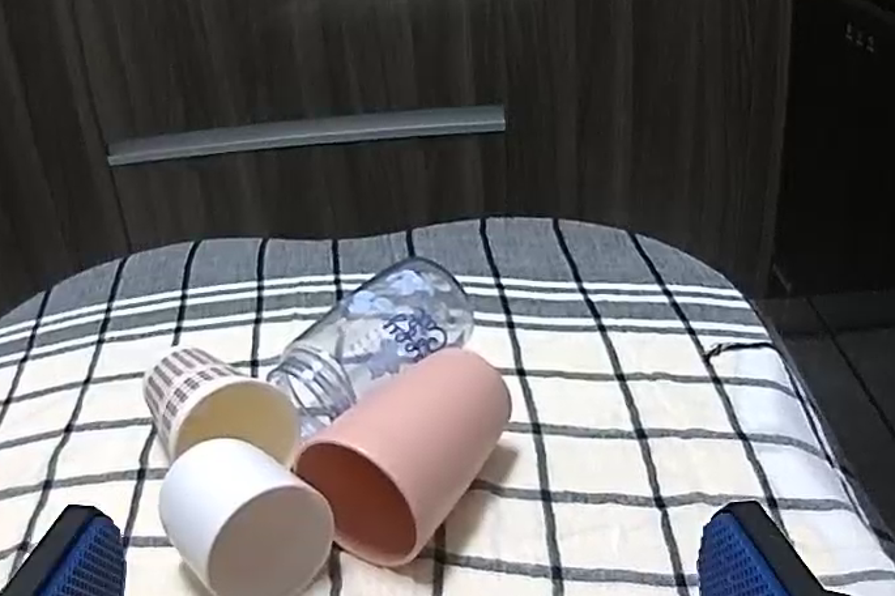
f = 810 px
Horizontal direction for moving the pink cup at pixel (x=395, y=467) to the white cup at pixel (x=242, y=519)? (left/right)
Answer: left
I'm curious, is the white cup at pixel (x=242, y=519) wider than 4 cm?
Answer: yep
